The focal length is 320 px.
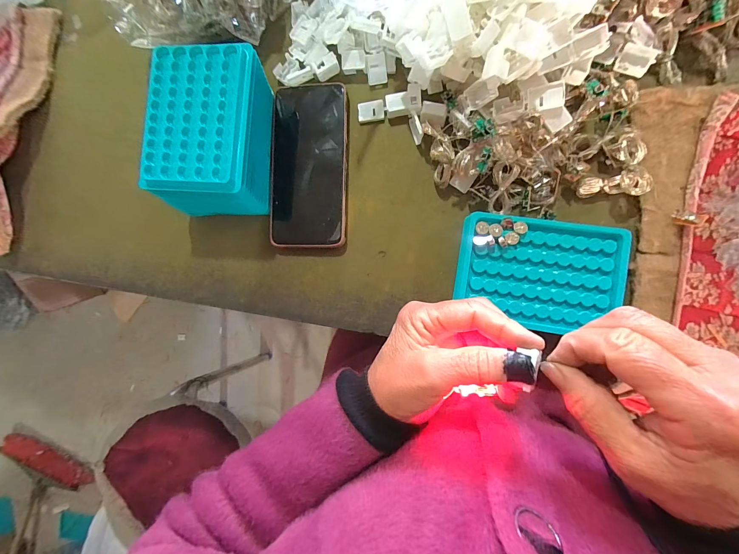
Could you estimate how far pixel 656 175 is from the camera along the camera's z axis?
0.287 meters

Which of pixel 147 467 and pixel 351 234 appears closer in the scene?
pixel 351 234

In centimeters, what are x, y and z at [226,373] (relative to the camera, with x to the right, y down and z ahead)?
(-35.0, 23.7, 79.2)

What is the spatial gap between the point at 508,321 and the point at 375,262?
0.481 feet

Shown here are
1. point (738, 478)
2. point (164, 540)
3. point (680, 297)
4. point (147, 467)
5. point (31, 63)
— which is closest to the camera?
point (738, 478)

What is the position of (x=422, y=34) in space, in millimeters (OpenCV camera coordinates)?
(45, -207, 275)

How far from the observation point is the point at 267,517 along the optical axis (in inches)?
9.14

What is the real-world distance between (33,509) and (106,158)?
1477 millimetres

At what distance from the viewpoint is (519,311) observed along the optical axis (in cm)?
28.1

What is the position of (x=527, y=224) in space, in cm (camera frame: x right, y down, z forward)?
(13.8, -4.6, 28.0)

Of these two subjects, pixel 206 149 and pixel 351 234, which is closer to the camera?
pixel 206 149

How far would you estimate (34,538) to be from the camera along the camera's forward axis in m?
1.137

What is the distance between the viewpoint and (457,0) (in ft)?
0.838

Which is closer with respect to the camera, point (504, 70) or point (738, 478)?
point (738, 478)

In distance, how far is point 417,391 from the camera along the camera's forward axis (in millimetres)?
206

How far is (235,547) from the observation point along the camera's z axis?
228 mm

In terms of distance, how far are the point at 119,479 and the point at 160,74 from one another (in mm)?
688

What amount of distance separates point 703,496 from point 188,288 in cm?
41.1

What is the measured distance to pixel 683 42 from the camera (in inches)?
11.48

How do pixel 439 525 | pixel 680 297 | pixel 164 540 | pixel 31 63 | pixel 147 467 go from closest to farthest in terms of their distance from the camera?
pixel 439 525, pixel 164 540, pixel 680 297, pixel 31 63, pixel 147 467

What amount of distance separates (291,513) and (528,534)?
155 mm

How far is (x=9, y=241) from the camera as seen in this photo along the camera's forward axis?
0.370 m

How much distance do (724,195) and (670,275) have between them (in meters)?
0.082
